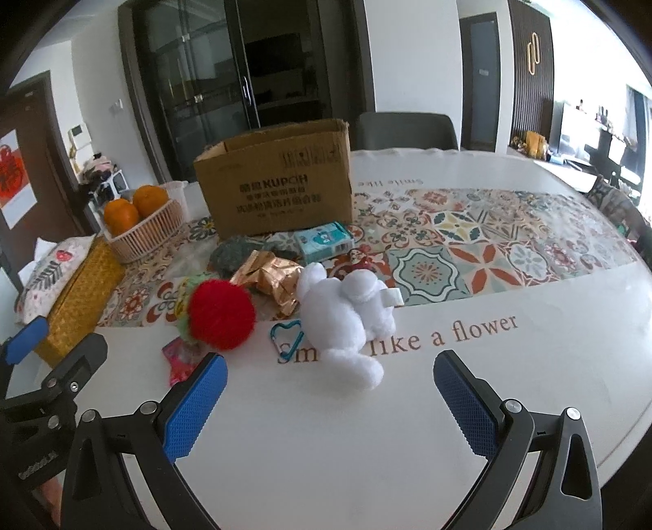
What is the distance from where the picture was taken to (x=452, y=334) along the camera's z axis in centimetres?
24.1

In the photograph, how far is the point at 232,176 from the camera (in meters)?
0.328

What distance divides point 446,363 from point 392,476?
13.9 cm

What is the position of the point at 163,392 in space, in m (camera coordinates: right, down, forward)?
(-0.192, 0.129, 0.222)

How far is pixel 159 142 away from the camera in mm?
1302

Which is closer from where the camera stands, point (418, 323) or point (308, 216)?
point (418, 323)

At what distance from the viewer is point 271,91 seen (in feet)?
8.372

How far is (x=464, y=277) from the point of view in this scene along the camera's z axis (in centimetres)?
29.4

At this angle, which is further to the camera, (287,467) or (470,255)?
(470,255)

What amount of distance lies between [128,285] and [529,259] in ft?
2.319

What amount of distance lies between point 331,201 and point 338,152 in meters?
0.078

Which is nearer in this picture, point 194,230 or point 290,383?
point 290,383

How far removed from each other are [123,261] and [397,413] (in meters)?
0.581

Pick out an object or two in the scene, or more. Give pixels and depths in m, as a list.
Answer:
- gold foil wrapper (269,277): 0.278 m
- teal tissue pack (324,243): 0.329 m
- red fluffy ball toy (222,313): 0.223 m
- dark green plush (232,255): 0.337 m
- white plush rabbit (351,323): 0.213 m
- open cardboard box (277,191): 0.350 m

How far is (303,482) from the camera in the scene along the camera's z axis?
0.523ft

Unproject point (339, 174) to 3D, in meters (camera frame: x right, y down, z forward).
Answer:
(0.014, -0.150, 0.332)

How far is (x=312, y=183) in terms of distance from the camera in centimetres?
34.3

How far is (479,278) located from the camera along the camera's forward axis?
0.948ft
